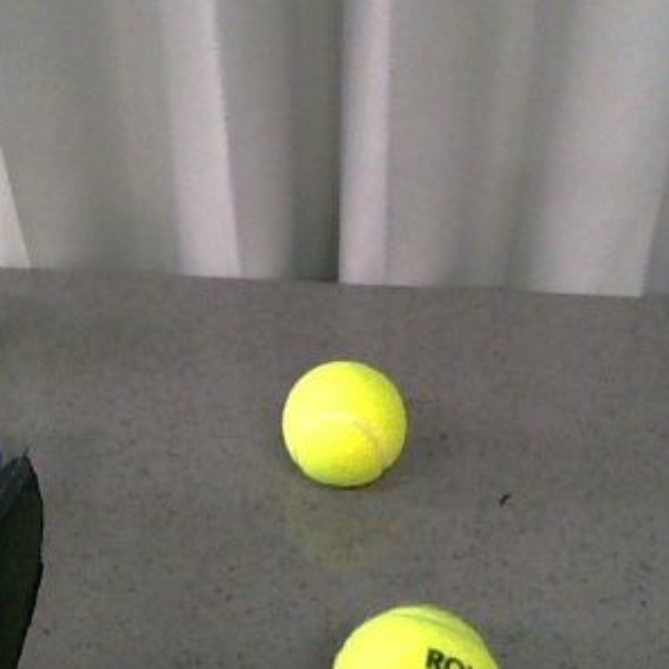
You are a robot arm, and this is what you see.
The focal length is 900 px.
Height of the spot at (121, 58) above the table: 16.9 centimeters
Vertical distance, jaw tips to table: 27.8 centimeters
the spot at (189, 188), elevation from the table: 7.5 centimeters
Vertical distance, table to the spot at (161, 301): 0.0 centimeters
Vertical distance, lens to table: 34.7 centimeters
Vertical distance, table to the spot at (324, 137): 11.1 centimeters
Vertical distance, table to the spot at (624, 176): 10.1 centimeters
